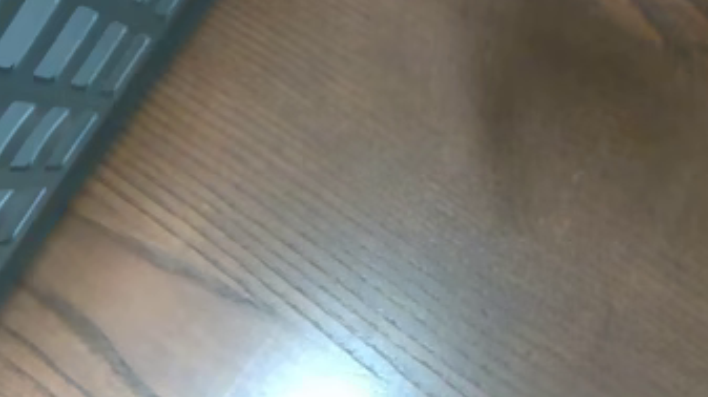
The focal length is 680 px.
### Tell me the distance from the viewpoint to pixel [181, 72]. Say it as you would aloud.
Twelve inches

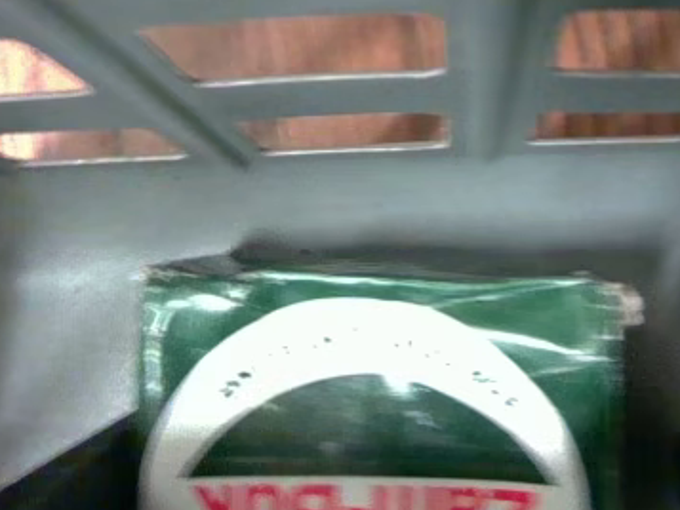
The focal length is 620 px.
### Tell me the distance from the viewpoint to pixel [671, 214]. Say it as you would aloud.
Four inches

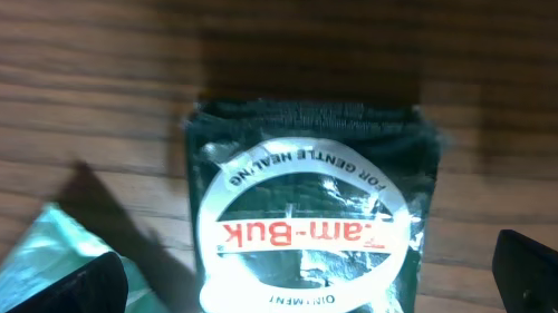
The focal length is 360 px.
### Tell me the distance from the viewpoint to pixel [268, 277]. Say it as you would aloud.
Four inches

